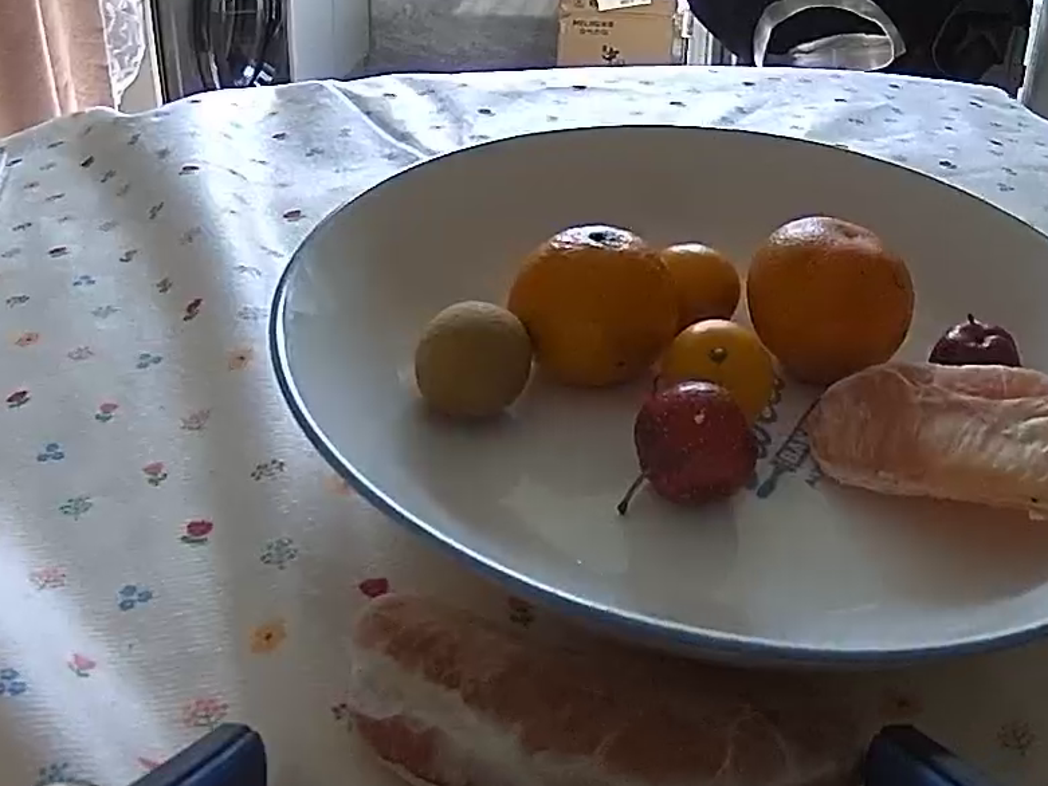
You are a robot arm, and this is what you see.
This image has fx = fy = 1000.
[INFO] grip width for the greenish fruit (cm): 2.6
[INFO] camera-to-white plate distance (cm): 19.8
